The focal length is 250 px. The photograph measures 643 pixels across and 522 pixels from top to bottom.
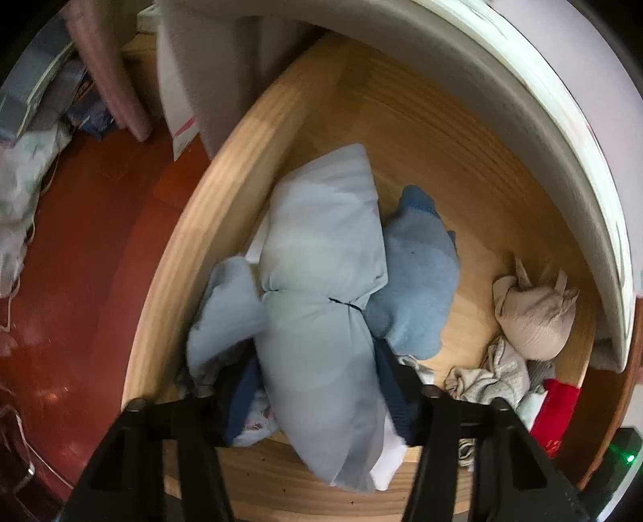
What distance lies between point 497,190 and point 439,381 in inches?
7.67

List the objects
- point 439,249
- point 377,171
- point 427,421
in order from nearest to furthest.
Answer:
1. point 427,421
2. point 439,249
3. point 377,171

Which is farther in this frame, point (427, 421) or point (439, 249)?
point (439, 249)

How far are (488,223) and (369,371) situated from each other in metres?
0.189

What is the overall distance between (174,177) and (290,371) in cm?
51.7

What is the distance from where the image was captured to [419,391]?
76 millimetres

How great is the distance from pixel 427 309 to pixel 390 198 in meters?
0.090

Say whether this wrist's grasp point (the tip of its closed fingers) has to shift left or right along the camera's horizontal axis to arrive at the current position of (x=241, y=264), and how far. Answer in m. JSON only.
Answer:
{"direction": "left", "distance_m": 0.029}

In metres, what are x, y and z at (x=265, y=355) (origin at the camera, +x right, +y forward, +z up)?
(-0.022, 0.097, -0.033)

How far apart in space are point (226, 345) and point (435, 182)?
0.633ft

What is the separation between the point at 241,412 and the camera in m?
0.077

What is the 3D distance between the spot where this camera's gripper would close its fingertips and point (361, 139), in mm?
148

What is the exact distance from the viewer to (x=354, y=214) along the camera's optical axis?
110mm

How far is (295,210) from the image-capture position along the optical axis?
0.105 metres

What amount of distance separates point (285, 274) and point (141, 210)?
0.505m

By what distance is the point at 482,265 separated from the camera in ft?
0.609

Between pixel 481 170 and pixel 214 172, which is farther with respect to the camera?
pixel 481 170

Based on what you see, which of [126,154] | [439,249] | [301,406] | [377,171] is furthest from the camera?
[126,154]

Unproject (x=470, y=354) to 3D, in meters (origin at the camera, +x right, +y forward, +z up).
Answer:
(0.136, 0.181, -0.069)

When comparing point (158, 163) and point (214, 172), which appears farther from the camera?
point (158, 163)

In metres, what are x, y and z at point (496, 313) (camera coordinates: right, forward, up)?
(0.158, 0.173, -0.033)

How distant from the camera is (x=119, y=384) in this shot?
0.399 meters

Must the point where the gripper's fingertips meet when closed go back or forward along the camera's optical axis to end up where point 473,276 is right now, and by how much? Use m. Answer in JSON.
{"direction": "forward", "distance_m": 0.052}

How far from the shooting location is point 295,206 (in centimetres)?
10.6

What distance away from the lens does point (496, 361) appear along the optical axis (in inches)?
6.46

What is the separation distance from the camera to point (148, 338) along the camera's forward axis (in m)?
0.069

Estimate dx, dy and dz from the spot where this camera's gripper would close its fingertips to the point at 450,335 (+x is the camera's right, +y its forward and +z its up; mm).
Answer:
(108, 46, -14)
